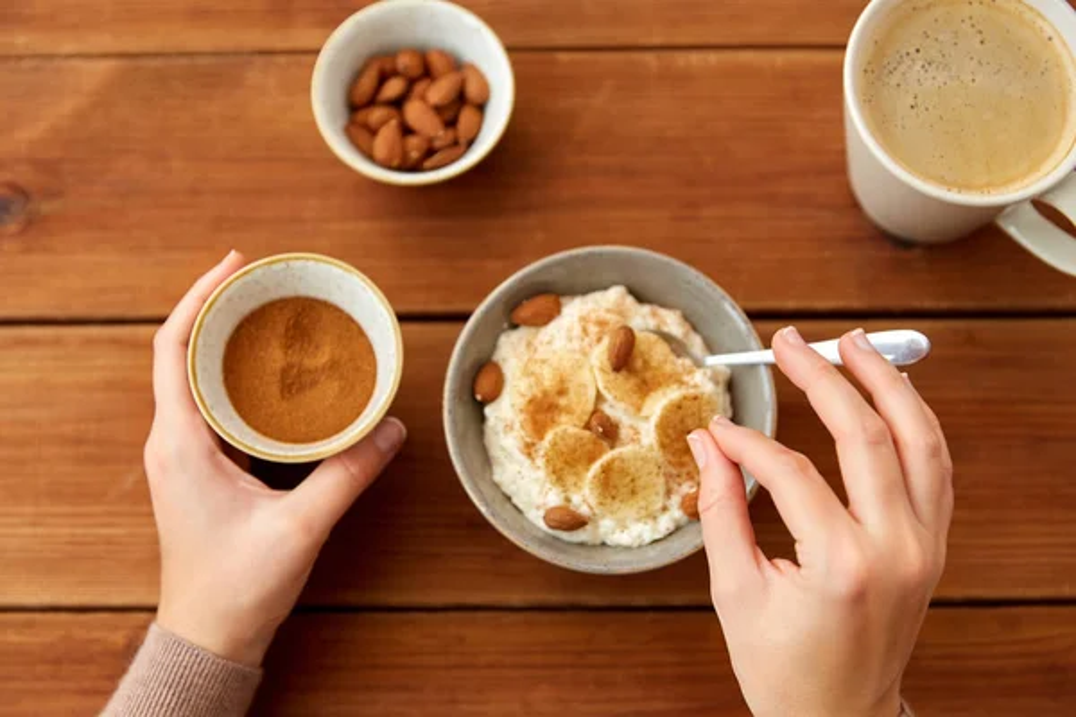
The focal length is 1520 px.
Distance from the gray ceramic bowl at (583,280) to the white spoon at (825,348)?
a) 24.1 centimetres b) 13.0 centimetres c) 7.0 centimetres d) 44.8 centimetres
b

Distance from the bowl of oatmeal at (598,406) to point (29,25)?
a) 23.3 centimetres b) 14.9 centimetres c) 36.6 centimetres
c

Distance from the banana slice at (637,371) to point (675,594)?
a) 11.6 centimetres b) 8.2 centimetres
a

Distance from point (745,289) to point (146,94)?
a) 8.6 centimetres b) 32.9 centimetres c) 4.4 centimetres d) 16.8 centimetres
b

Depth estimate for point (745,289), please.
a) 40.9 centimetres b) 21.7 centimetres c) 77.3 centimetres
c

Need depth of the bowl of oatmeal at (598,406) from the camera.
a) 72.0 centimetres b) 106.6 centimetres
a

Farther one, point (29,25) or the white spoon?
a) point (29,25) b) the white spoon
a

